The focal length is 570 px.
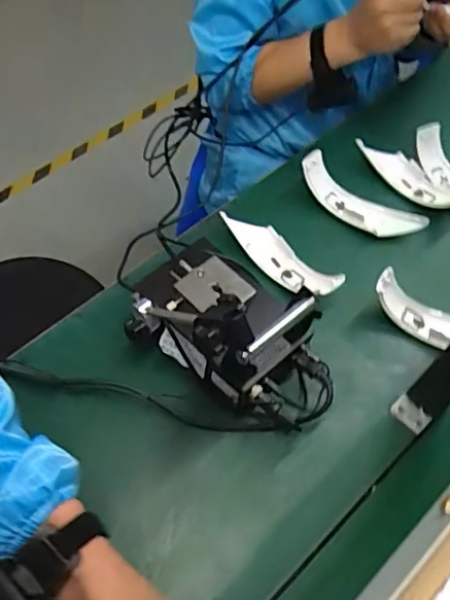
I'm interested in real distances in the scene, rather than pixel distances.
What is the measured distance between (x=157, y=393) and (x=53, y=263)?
1.610ft

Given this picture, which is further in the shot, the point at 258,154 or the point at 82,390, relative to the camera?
the point at 258,154

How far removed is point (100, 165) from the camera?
1948 millimetres

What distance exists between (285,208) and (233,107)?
0.19 m

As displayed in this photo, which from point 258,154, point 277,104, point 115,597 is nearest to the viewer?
point 115,597

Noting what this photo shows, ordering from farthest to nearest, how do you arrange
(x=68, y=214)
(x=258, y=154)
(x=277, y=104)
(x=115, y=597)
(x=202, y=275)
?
(x=68, y=214)
(x=258, y=154)
(x=277, y=104)
(x=202, y=275)
(x=115, y=597)

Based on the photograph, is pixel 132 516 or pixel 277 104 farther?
pixel 277 104

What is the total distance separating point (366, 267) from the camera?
30.75 inches

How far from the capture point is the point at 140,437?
62.6 cm

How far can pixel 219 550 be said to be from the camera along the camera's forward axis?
0.56 meters

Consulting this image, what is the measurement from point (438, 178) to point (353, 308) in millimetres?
283

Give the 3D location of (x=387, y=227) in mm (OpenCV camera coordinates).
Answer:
(219, -96, 806)

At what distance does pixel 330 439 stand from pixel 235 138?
0.62 meters

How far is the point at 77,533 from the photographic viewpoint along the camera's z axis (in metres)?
0.39

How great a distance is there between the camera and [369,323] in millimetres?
750

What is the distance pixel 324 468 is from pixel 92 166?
1.58 meters

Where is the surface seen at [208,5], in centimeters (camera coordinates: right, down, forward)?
(-2.6, -43.0, 87.8)

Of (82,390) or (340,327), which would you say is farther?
(340,327)

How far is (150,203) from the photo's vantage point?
1814 mm

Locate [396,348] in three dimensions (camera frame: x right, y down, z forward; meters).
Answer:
(0.211, 0.061, 0.722)

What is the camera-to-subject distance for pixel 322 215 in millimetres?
844

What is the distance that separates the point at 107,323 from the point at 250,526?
0.972ft

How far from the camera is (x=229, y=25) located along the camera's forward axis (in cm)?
86.7
